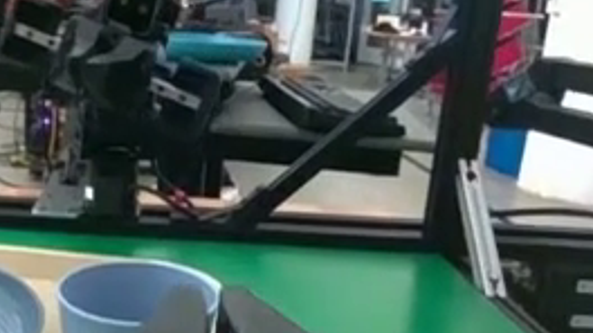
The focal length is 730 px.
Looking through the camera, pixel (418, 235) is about 77.7 cm away.
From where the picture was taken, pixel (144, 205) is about 79.8 cm away.
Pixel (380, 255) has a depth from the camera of 74.7 cm.
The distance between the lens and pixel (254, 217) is 75.7 cm.
